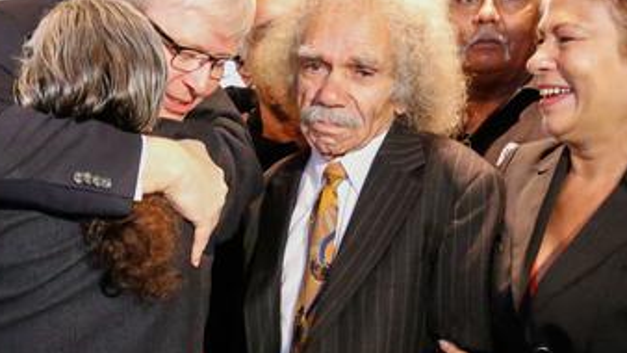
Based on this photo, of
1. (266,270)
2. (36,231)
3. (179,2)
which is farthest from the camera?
(266,270)

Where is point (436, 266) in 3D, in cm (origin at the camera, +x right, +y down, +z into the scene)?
(24, 17, 206)

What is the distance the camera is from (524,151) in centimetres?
231

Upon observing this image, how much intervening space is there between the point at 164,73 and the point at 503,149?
4.66 feet

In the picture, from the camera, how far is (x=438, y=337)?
2065mm

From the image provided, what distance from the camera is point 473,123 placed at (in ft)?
10.6

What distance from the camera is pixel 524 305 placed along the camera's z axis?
2.01 metres

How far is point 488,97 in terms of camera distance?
10.8 feet

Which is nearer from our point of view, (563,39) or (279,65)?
(563,39)

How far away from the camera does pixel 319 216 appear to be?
2161 mm

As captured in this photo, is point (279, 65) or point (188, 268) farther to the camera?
point (279, 65)

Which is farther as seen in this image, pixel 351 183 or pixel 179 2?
pixel 351 183

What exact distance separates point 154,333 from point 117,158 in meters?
0.26

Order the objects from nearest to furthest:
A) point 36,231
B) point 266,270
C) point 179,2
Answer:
1. point 36,231
2. point 179,2
3. point 266,270

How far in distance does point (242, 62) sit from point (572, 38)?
1457 millimetres

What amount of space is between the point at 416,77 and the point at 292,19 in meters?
0.32

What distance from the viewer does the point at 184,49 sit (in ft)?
6.11

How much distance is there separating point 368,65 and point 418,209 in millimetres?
334

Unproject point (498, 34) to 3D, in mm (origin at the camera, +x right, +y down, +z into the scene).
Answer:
(561, -432, 3274)

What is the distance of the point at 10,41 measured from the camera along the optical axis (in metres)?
1.80

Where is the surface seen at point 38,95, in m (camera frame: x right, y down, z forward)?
(-0.40, -0.12, 1.53)

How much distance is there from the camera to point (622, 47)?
6.45 ft

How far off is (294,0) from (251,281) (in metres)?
0.66
